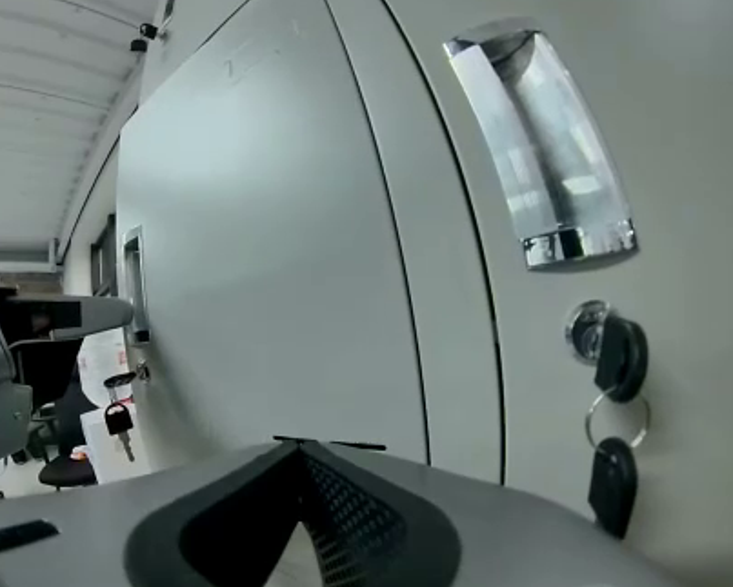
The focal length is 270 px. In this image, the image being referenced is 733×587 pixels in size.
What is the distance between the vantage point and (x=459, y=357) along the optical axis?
10.8 cm

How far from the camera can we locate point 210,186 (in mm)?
166

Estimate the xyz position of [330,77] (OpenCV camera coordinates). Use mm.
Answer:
(-15, -121, 132)

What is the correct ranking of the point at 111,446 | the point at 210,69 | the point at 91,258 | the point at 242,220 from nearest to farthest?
the point at 242,220, the point at 210,69, the point at 111,446, the point at 91,258

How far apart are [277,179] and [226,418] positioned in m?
0.156

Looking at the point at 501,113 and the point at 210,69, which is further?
the point at 210,69

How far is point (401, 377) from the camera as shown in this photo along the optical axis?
0.118m

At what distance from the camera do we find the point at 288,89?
0.145 metres

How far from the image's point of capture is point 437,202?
11.2 centimetres

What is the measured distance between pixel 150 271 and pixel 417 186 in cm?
23.0

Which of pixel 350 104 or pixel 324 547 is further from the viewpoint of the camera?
pixel 350 104

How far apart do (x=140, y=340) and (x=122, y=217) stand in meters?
0.148

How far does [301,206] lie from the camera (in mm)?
139

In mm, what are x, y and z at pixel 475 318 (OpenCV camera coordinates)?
(42, 9, 106)

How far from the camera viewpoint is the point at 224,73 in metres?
0.171

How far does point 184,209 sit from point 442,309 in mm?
193

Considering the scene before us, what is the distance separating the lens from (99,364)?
838 mm

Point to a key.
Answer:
(606,349)
